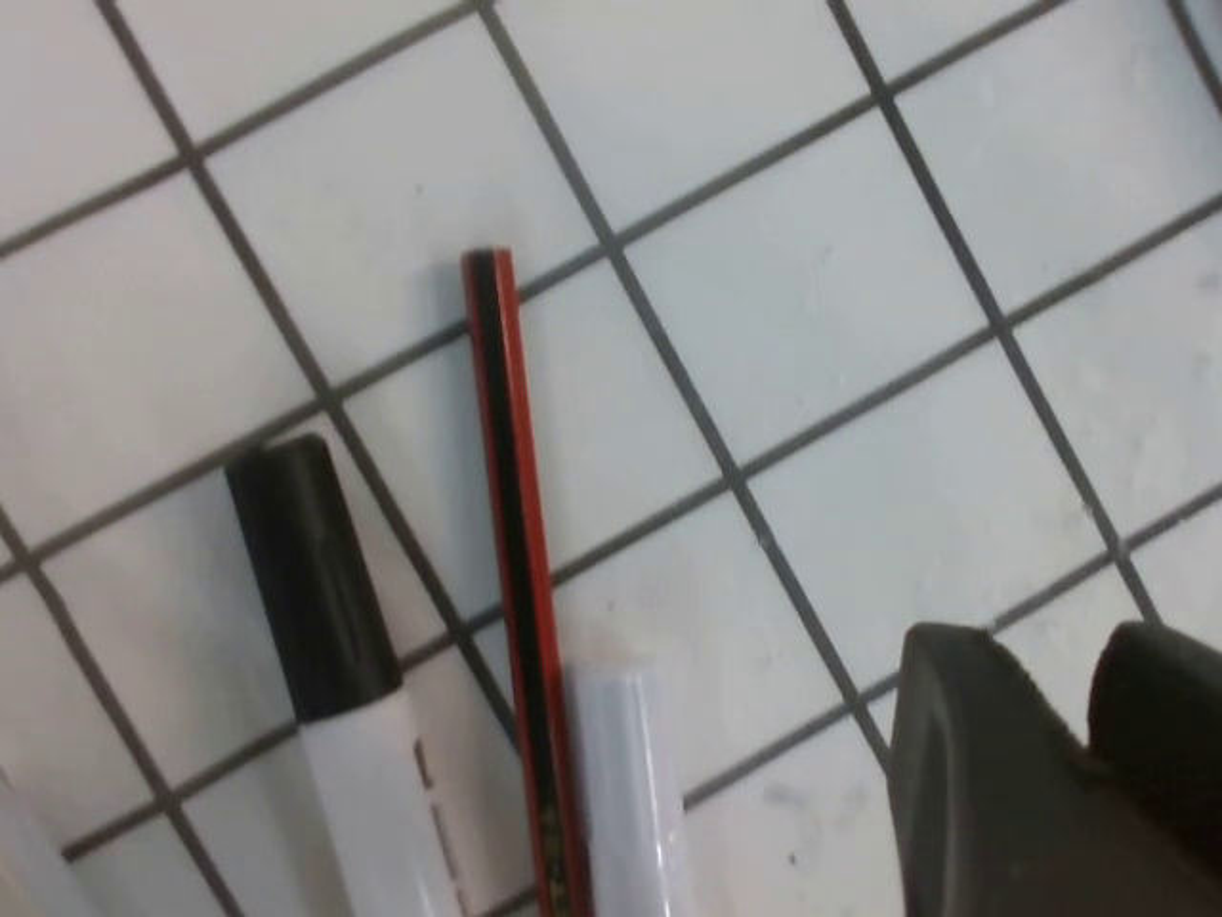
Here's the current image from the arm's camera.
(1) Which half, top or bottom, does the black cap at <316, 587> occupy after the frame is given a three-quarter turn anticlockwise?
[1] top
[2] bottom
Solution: 1
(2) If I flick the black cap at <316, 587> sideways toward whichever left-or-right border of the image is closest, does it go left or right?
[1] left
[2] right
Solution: 1
